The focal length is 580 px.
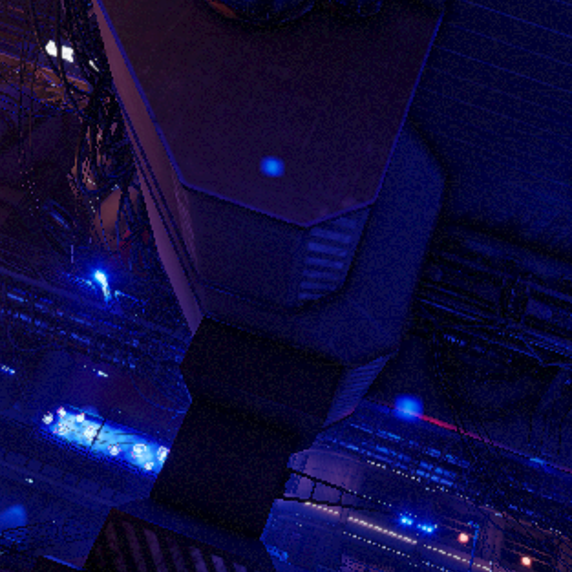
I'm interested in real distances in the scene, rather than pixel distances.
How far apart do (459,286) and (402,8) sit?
576 centimetres

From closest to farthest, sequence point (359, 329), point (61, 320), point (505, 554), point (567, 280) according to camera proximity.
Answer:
point (359, 329) < point (567, 280) < point (61, 320) < point (505, 554)

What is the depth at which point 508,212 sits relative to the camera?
45.3 ft

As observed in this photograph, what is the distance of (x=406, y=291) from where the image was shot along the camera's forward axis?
39.1 feet

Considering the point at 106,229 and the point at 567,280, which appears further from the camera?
the point at 106,229

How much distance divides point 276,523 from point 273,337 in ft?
120

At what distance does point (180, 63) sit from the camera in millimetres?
8631

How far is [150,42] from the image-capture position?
8760 millimetres

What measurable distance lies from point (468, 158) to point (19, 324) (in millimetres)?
26645

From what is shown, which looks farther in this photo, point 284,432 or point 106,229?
point 106,229

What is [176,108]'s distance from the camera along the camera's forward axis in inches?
325

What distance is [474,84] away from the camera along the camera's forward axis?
11.0m

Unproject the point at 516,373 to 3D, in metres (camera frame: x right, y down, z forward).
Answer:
(6.36, 2.39, 15.66)

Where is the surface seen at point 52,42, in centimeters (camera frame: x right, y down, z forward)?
(-2399, -2533, 6213)

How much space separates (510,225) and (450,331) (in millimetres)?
3497

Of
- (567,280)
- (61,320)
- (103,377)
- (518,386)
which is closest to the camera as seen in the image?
(567,280)

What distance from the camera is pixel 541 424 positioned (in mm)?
15080

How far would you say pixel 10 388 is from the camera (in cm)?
4155

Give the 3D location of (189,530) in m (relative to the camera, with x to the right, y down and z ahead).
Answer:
(-1.59, 4.13, 10.19)

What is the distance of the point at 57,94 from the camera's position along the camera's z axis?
66074mm

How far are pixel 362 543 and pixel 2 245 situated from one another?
29.2 meters

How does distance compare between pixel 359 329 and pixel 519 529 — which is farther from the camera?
pixel 519 529

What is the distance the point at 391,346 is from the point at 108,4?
25.3ft
